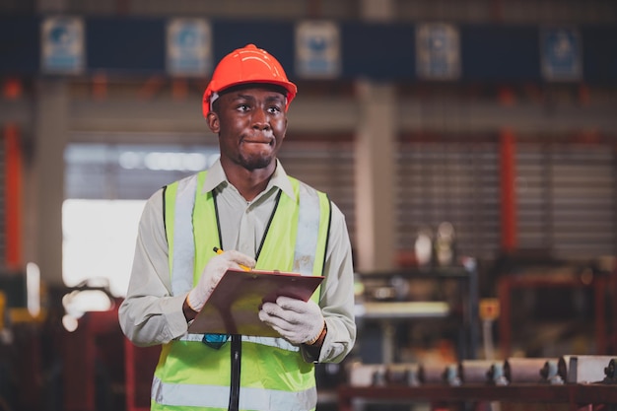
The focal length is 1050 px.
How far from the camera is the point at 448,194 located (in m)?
18.0

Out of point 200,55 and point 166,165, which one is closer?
point 200,55

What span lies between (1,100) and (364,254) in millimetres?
5772

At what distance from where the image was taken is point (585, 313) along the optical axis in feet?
46.1

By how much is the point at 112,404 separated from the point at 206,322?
5.72 meters

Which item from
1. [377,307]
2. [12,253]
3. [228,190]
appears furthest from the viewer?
[12,253]

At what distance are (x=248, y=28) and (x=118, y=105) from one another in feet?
8.77

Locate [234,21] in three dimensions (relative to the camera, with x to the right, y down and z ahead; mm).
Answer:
(-959, -2374, 13508)

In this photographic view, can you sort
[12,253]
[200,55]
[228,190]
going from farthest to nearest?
[12,253] > [200,55] > [228,190]

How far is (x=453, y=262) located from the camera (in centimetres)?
1117

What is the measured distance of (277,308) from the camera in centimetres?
288

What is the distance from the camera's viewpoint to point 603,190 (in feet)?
60.0

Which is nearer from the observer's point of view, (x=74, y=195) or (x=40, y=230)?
(x=40, y=230)

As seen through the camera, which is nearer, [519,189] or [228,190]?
[228,190]

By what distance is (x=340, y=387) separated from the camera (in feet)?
19.8

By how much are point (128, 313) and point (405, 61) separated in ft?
37.1

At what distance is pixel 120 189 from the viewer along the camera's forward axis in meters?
17.2

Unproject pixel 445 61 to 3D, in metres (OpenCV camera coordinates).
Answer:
(1.83, -1.92, 13.97)

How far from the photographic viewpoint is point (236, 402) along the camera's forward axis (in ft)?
10.0

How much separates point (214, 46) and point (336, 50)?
1.64 m

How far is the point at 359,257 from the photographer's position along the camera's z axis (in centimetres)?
1560

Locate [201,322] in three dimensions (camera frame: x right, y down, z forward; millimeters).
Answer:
(-301, 330, 2947)

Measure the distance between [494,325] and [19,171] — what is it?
26.0 ft
